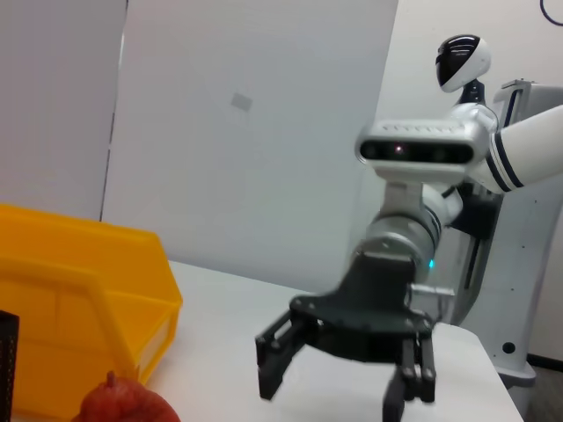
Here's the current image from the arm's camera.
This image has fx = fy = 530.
[request] depth of the point at <502, 80>
(Unit: feet) Just the number.
[reply] 7.9
[request] Check whether the distance from the camera to the point at <401, 69> is below 3.5 feet.
[reply] Nope
[request] How far away does the point at <486, 28> sit from the point where this was shot in feet? Just the number.
[reply] 7.8
[request] Check if the point at <405, 272> is closer to camera than the point at <267, 285>.
[reply] Yep
[request] I'd like the distance from the camera to the point at <420, 76>. (Unit: feet) Just the number.
[reply] 8.0
[request] depth from camera for the point at <160, 339>
(Unit: feet) Just the number.
[reply] 1.5
